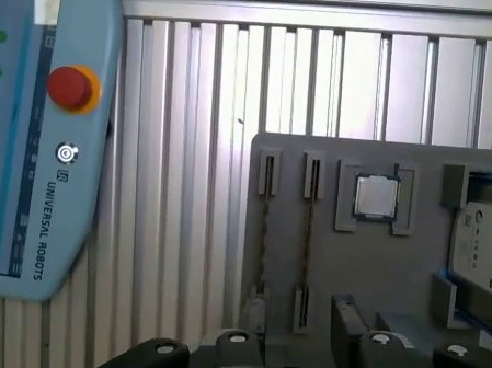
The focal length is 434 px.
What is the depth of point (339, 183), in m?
0.35
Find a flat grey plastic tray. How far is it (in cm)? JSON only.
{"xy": [366, 271], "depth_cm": 36.2}
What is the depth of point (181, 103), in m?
0.36
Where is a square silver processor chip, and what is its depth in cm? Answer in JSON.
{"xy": [377, 198], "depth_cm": 34.7}
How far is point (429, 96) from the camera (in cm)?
35.9
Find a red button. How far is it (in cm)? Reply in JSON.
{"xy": [70, 88], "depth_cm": 30.7}
